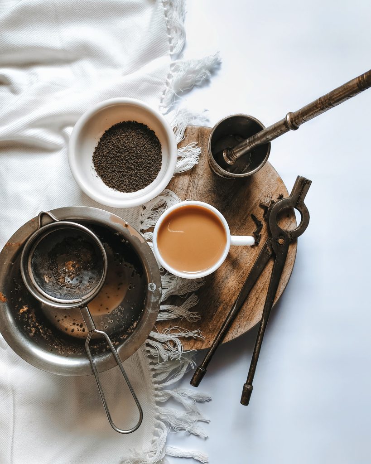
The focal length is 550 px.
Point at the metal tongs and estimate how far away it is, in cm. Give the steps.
Pixel: (264, 255)
Endpoints: (197, 385), (303, 177)
Apparent size = √((303 - 197)² + (385 - 177)²) = 233 px
Real size ≈ 24.2 cm
Distance from the camera = focal length × real size / apparent size = 550 × 24.2 / 233 = 57.1 cm
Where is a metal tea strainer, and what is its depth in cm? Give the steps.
Pixel: (70, 279)
Endpoints: (42, 211), (132, 430)
Apparent size = √((132 - 42)² + (430 - 211)²) = 237 px
Real size ≈ 23.9 cm
Distance from the camera = focal length × real size / apparent size = 550 × 23.9 / 237 = 55.5 cm
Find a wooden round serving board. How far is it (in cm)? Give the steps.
Pixel: (237, 257)
Endpoints: (209, 128), (230, 339)
Apparent size = √((230 - 209)² + (339 - 128)²) = 212 px
Real size ≈ 22.6 cm
Distance from the camera = focal length × real size / apparent size = 550 × 22.6 / 212 = 58.6 cm
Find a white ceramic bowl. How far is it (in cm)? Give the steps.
Pixel: (96, 131)
Endpoints: (92, 198), (143, 102)
Apparent size = √((143 - 92)² + (198 - 102)²) = 109 px
Real size ≈ 11.4 cm
Distance from the camera = focal length × real size / apparent size = 550 × 11.4 / 109 = 57.5 cm
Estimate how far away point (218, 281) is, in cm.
57.7
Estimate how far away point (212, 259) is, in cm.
55.5
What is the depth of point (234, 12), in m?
0.626
